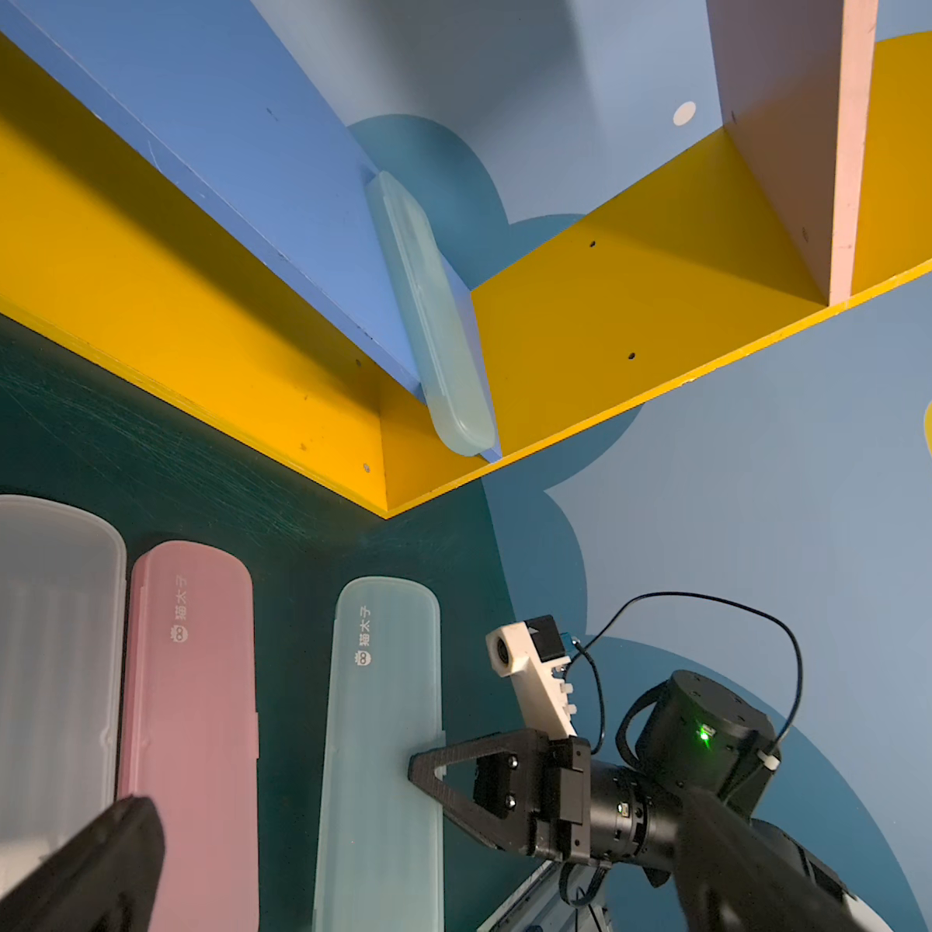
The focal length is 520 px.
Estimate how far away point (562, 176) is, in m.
0.644
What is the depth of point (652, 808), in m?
0.326
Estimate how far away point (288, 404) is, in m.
0.452
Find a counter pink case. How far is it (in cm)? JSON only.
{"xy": [189, 745], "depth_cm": 28.6}
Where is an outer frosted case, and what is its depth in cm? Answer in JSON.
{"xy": [7, 745], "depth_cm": 22.2}
